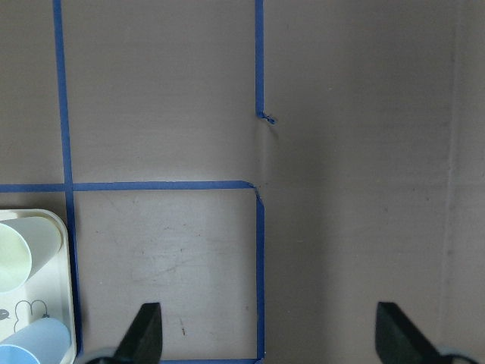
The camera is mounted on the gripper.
**Question:** Check the distance from my fingertips to the little line drawing at x=26, y=310. Answer in centimetres.
**Answer:** 44.0cm

